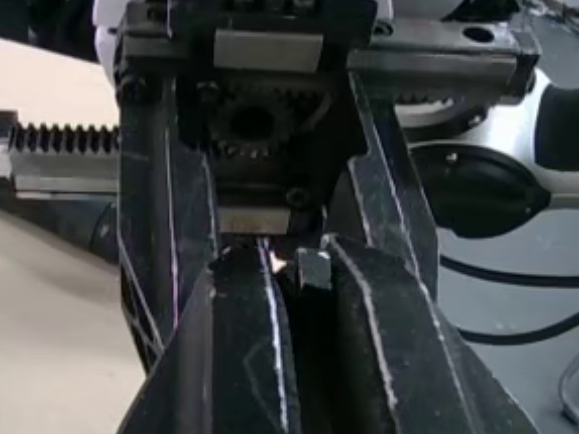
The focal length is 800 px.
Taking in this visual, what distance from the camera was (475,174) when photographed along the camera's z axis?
12.68 inches

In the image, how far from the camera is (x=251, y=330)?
7.1 centimetres

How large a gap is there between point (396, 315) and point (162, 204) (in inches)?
1.94

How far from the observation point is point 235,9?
0.125 meters

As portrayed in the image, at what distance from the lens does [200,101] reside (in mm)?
132

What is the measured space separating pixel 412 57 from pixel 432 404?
94 mm

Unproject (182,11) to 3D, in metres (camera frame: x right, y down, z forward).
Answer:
(-0.017, -0.032, 0.123)

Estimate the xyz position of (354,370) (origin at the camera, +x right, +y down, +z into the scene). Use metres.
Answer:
(0.006, 0.014, 0.073)

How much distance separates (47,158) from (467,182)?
0.666 feet

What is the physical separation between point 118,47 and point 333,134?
4.0cm

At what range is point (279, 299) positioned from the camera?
7.6 cm

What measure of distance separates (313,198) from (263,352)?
0.273 ft

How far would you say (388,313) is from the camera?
0.074m

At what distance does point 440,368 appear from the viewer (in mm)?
69

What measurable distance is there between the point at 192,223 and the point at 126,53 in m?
0.034

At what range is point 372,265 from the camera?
0.083 m

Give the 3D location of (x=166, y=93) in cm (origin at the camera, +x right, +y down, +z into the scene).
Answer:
(-2.0, -2.0, 12.8)

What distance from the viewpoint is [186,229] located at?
11.0 centimetres
